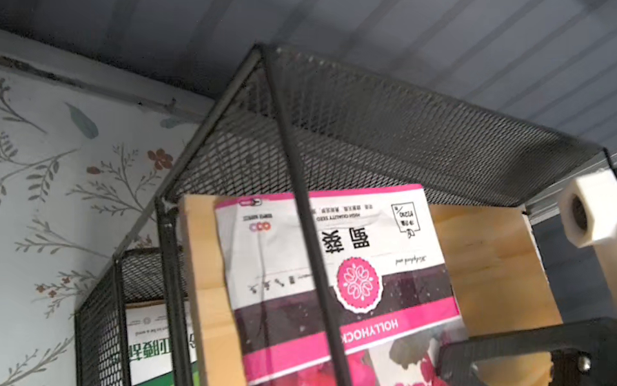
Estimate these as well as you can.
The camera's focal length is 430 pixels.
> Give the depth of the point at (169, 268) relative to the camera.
0.182 m from the camera.
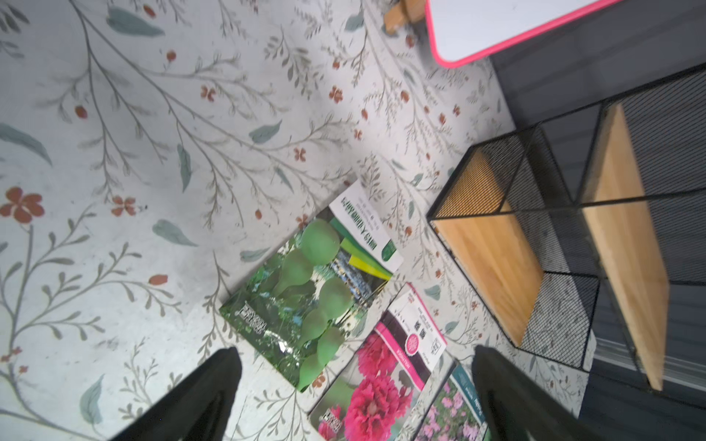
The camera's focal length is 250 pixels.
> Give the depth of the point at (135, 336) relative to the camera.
0.175 m from the camera.
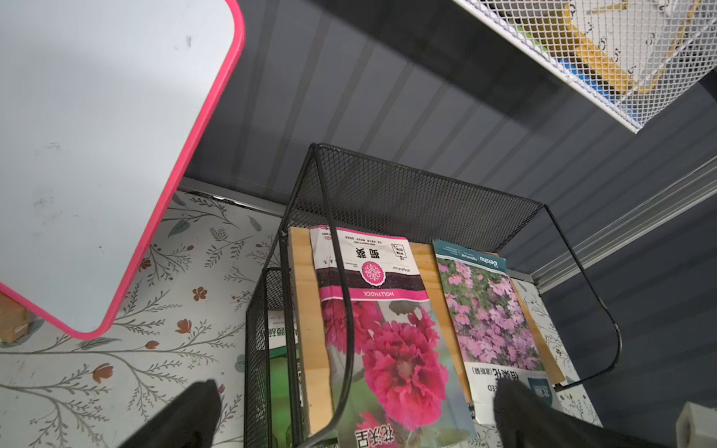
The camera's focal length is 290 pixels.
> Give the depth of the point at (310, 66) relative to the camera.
0.366 m from the camera.
